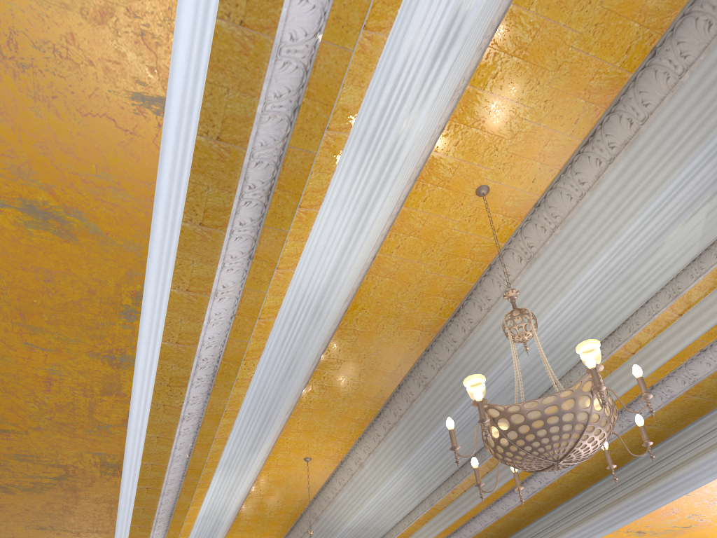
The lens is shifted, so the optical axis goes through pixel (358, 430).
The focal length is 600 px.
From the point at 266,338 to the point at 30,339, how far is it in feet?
5.45

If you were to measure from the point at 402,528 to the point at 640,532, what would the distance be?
280 centimetres

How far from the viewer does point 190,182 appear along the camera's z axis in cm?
251

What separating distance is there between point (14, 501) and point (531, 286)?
3.81m

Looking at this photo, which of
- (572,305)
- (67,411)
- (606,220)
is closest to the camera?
(67,411)

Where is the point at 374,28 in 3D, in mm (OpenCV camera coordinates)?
(64, -1562, 2331)

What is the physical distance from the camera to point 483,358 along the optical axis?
199 inches

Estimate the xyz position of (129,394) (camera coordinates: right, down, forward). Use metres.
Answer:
(-1.08, -0.17, 2.84)

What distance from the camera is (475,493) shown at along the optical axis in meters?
6.16

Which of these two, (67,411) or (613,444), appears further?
(613,444)

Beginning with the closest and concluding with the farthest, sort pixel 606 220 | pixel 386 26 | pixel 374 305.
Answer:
1. pixel 386 26
2. pixel 606 220
3. pixel 374 305

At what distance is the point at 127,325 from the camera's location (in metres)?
2.42

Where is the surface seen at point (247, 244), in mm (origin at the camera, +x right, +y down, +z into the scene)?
(-539, -901, 2915)

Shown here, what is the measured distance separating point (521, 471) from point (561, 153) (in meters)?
2.74

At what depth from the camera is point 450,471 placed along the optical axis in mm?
6345

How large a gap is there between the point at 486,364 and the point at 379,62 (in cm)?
295

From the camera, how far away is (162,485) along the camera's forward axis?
4.94m

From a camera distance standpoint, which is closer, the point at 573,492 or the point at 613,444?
the point at 613,444

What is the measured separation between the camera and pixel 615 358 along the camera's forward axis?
4.43 m

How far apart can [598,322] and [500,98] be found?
1.76 metres

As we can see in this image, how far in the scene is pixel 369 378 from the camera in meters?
5.86

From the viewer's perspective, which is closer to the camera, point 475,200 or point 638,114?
point 638,114

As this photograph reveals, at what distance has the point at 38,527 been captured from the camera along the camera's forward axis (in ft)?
13.5
